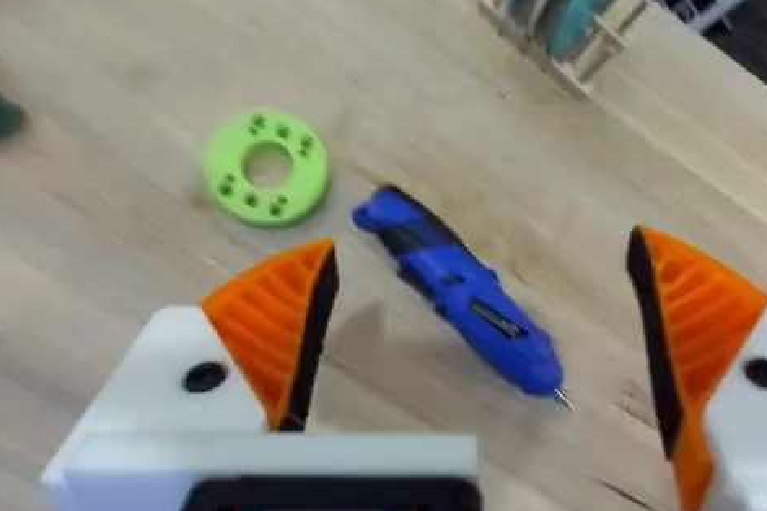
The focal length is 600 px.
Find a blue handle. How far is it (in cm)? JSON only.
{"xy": [442, 270], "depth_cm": 44.7}
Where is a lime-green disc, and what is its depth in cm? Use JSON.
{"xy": [272, 205], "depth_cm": 44.7}
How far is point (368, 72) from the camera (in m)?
0.505
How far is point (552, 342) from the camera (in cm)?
50.1
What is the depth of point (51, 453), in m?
0.400
